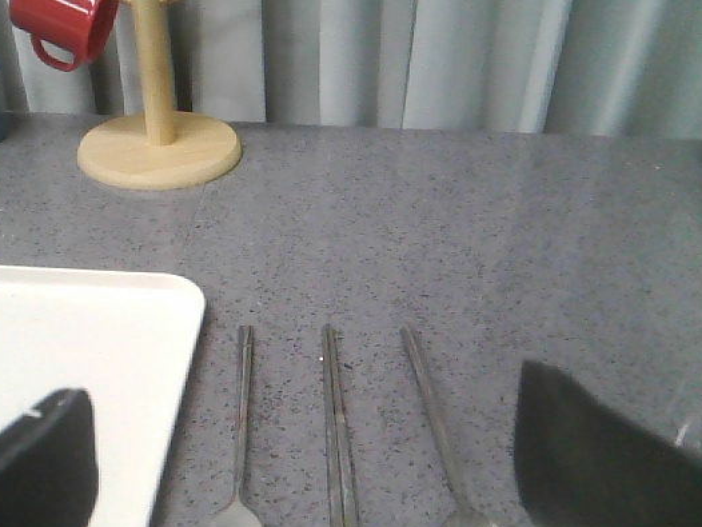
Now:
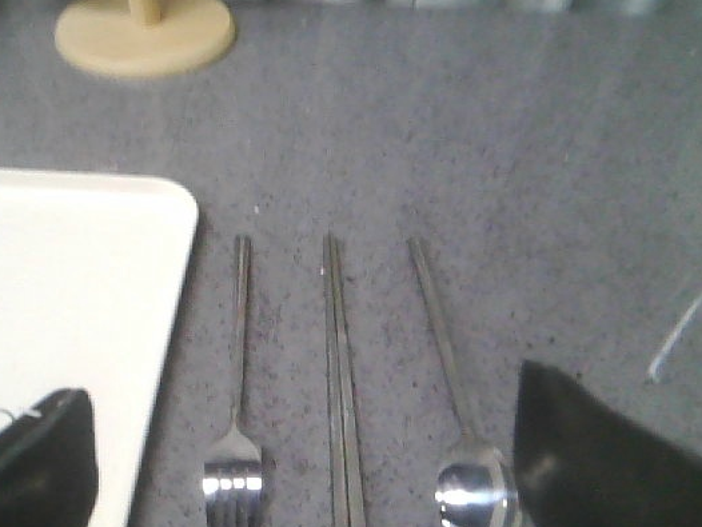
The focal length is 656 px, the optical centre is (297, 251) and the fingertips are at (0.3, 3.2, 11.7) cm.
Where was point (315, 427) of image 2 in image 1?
[315, 504]
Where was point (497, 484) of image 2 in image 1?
out of view
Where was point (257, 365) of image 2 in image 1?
[259, 445]
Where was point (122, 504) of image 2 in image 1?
out of view
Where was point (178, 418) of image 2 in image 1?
[182, 495]
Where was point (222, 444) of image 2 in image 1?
[225, 516]
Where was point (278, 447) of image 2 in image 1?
[279, 523]
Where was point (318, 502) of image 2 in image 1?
out of view
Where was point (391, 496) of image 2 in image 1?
out of view
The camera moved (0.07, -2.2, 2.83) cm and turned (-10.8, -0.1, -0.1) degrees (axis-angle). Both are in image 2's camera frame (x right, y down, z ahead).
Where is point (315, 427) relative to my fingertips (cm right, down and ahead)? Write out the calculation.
Match in image 1: (315, 504)
Lens distortion: small
Without the rotation = (315, 504) rotated by (10.8, 0.1, 0.1) degrees = (315, 370)
Parallax in y = 370 - 427 = -57 px
Pixels from centre = 370 - 251 = 119 px
Depth = (focal length * move down - pixels from centre * move ahead) / parallax = (656 * (-2.2) - 119 * 2.83) / (-57) = (-1443.2 - 336.77) / (-57) = -1779.97 / (-57) = 31.2 cm
Right of the camera = (x - centre x) * depth / focal length = (315 - 297) * 31.2 / 656 = 0.9 cm
Down from the camera = (y - centre y) * depth / focal length = (427 - 251) * 31.2 / 656 = 8.4 cm
Offset = (right, down, depth) - fingertips = (0.9, 8.4, 31.2) - (0.3, 3.2, 11.7) = (0.6, 5.2, 19.5) cm
Would closing now pinch that exact spot? no
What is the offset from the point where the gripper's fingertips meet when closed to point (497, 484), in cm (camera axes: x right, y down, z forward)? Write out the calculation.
Match in image 1: out of view, so can't triangulate
Depth by eye ~ 29.0 cm
Right of the camera ~ 8.7 cm
Down from the camera ~ 10.2 cm
Offset = (right, down, depth) - fingertips = (8.7, 10.2, 29.0) - (0.3, 3.2, 11.7) = (8.4, 7.0, 17.3) cm
Would closing now pinch that exact spot? no
